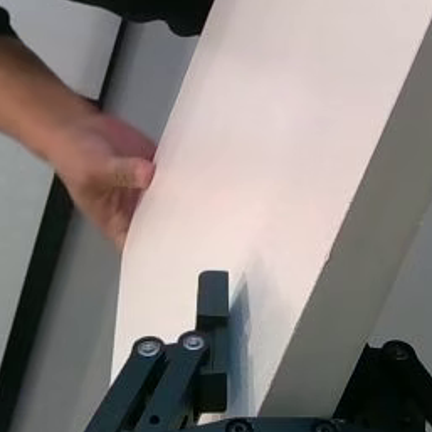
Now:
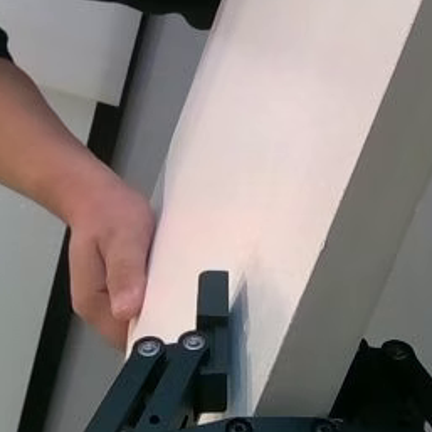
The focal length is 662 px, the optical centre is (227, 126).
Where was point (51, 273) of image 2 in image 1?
[23, 265]
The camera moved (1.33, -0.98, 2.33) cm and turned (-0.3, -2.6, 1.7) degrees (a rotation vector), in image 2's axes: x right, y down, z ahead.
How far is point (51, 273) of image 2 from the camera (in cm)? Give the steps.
In image 1: (23, 265)
Lens distortion: small
Without the rotation = (23, 265) rotated by (0.3, 2.6, -1.7) degrees = (60, 265)
Parallax in x = 60 - 51 = 9 px, too small to triangulate
Depth ≈ 132.5 cm
